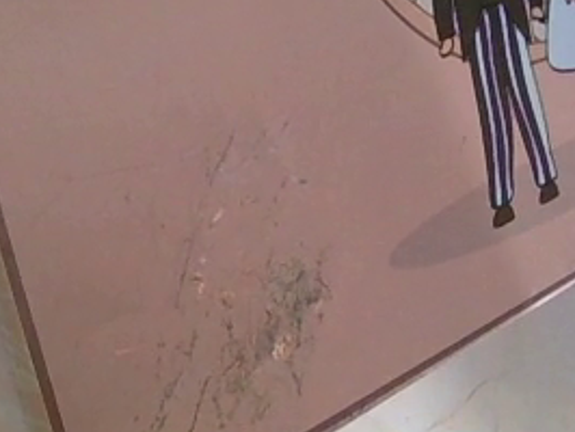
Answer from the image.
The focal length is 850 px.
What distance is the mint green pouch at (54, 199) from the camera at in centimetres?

I don't see a mint green pouch.

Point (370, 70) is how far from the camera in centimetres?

Roughly 13.5 centimetres from the viewpoint.

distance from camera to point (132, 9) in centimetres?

The camera is 10.6 centimetres from point (132, 9).

